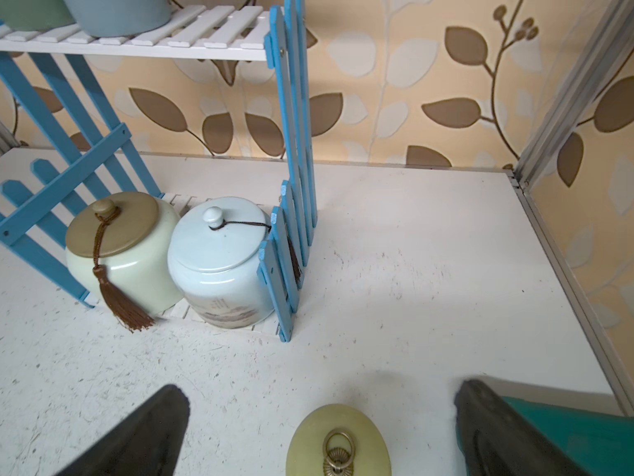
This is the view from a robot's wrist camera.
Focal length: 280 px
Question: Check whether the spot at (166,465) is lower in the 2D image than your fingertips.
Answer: Yes.

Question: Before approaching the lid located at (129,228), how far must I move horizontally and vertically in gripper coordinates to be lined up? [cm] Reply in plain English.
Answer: To center the lid located at (129,228) on the tool axis, the gripper moves 21.1 cm to the left and 3.7 cm down.

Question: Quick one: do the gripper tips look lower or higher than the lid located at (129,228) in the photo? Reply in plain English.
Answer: In the photo, the gripper tips appear lower than the lid located at (129,228).

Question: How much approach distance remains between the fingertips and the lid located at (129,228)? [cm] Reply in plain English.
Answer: The forward offset of the lid located at (129,228) from the gripper's fingertips along the gripper's pointing direction is 21.9 cm.

